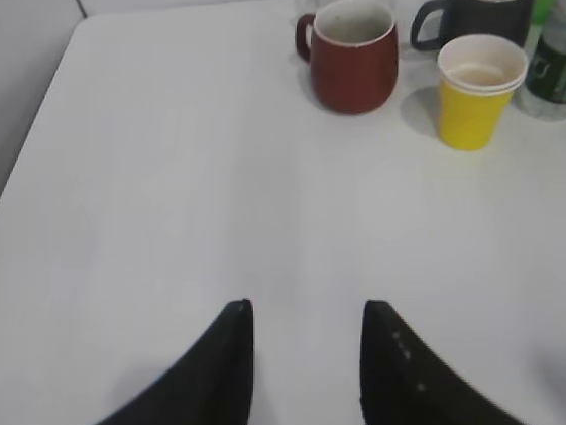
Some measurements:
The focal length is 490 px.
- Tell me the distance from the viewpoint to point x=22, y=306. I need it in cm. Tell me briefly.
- Point x=22, y=306 appears at a camera distance of 40.0cm.
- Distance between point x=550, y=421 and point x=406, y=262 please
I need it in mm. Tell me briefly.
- The distance from point x=550, y=421 to point x=406, y=262 is 139mm.
